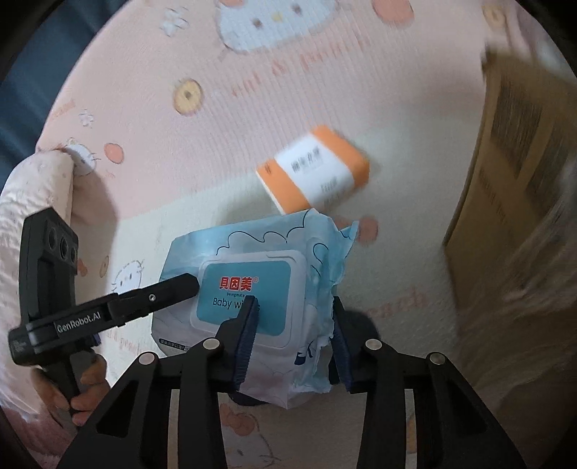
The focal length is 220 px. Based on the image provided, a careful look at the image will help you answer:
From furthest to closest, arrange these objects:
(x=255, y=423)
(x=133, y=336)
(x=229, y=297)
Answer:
(x=133, y=336)
(x=255, y=423)
(x=229, y=297)

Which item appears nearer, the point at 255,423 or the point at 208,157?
the point at 255,423

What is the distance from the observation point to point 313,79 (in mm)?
241

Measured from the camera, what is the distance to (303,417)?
6.90 inches

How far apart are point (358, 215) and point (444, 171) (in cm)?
13.0

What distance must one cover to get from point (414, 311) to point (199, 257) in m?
0.196

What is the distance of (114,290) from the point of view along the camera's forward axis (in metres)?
0.369

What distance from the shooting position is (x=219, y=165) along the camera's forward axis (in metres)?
0.342

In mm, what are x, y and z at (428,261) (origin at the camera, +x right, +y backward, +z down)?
(140, -190, 19)

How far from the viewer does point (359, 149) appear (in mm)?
276

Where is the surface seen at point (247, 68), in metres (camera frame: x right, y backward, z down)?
(-0.057, -0.236, -0.243)

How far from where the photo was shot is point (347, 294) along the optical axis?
21.2 centimetres

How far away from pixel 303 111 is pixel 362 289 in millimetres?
244

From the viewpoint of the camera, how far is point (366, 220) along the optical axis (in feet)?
0.773

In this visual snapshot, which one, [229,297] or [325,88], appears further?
[325,88]

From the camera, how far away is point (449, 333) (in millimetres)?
155

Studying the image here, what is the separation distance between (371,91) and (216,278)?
0.305m
